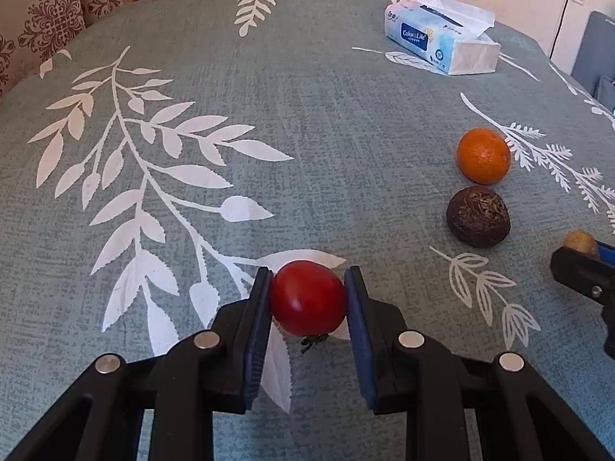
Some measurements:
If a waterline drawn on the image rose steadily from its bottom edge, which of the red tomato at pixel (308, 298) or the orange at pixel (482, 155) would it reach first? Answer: the red tomato
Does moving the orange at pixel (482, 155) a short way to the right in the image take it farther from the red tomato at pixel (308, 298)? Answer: yes
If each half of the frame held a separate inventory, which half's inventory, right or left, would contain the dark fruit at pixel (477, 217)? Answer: right
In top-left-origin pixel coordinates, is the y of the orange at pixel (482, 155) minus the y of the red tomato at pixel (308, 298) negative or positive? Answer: negative
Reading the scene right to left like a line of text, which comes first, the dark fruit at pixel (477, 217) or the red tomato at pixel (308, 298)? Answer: the dark fruit
